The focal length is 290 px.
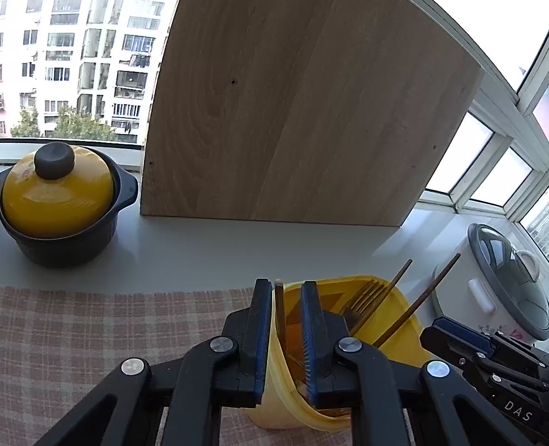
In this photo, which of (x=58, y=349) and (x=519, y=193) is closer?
(x=58, y=349)

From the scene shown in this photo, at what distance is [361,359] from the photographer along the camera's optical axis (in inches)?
2.73

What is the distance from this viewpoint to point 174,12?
233 mm

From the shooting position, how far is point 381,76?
361mm

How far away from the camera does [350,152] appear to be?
43.9 cm

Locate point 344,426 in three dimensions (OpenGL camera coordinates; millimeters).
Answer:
(43, -132, -148)

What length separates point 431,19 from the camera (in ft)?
1.019

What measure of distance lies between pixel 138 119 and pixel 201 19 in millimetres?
228

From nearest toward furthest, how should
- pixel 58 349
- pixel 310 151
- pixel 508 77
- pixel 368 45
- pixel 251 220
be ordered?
pixel 58 349 < pixel 368 45 < pixel 310 151 < pixel 251 220 < pixel 508 77

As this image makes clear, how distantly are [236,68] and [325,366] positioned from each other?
0.321m

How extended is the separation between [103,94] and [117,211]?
8.93 inches

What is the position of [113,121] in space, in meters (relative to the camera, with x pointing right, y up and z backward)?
(-0.269, 0.166, -0.403)

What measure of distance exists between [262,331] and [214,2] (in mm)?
316

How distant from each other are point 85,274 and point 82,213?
0.084 metres

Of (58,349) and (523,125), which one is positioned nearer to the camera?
(58,349)

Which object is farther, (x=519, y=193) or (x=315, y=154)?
(x=519, y=193)

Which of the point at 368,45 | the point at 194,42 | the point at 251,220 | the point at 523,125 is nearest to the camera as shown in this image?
the point at 194,42

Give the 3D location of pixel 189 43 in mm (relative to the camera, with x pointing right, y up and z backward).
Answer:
(-95, 195, -260)

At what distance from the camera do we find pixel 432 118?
446 mm

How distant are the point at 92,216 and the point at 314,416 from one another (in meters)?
0.274

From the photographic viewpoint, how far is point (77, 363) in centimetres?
21.4

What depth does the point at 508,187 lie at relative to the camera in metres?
1.080

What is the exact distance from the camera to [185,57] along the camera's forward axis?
27.0 cm
